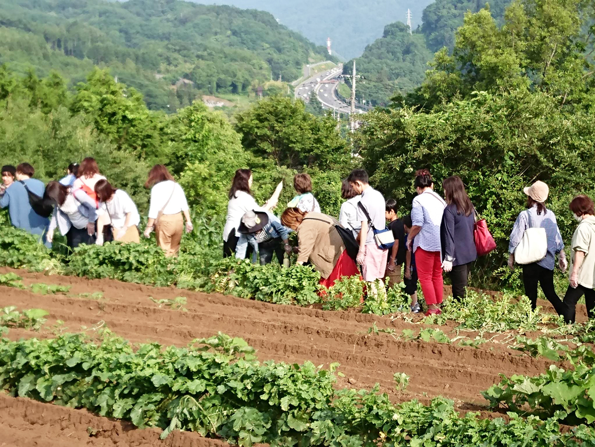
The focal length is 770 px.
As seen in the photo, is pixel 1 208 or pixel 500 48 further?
pixel 500 48

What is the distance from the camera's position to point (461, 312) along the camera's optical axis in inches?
306

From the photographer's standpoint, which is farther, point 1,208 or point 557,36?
point 557,36

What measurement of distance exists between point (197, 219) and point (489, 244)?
5917 mm

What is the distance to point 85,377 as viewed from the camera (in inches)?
221

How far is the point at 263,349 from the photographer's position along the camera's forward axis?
22.1 feet

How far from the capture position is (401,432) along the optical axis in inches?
177

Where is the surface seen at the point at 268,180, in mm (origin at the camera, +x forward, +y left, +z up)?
(36019, 1330, 1986)

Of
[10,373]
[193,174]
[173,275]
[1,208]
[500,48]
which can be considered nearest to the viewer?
[10,373]

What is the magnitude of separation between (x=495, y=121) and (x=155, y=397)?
827cm

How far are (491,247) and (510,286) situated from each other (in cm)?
402

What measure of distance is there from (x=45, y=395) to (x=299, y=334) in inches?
94.0

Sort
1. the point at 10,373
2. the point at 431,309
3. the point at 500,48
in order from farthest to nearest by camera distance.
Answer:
the point at 500,48 → the point at 431,309 → the point at 10,373

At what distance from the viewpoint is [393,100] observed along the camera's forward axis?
4247 cm

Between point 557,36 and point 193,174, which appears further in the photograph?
point 557,36

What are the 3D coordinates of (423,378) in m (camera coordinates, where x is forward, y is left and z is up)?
(5.95, -0.97, -1.19)

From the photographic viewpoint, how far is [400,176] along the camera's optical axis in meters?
13.3

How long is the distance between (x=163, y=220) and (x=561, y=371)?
6.38 metres

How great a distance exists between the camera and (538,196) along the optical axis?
7.85 metres

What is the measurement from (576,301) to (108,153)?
34.9 meters

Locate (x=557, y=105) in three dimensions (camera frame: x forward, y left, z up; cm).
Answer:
(1428, -483, 219)

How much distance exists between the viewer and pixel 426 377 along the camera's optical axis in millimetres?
5996

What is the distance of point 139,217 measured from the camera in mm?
11616
